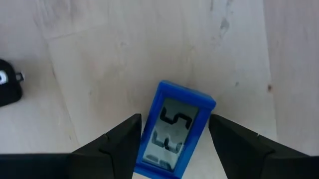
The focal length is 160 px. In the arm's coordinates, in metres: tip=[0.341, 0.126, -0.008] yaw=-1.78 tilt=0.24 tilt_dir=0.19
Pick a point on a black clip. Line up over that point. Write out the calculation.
Black clip: pixel (7, 89)
Spot straight below the gripper: (175, 119)
Error right in the image ≈ -0.105 m
Error up in the image ≈ 0.022 m
Image right, in the arm's axes = (cos(yaw), sin(yaw)) = (cos(-1.78), sin(-1.78)) = (-0.208, -0.978)
Image up, in the arm's axes = (-sin(yaw), cos(yaw)) = (0.978, -0.208)
Move = error right × image right + error up × image up = -0.105 × (-0.208, -0.978) + 0.022 × (0.978, -0.208) = (0.043, 0.098) m
Target = tip + move = (0.341, 0.126) + (0.043, 0.098) = (0.384, 0.224) m
Length of the move = √(0.043² + 0.098²) = 0.107 m
Already lined up (within 0.02 m)? 0.107 ≥ 0.02, so no
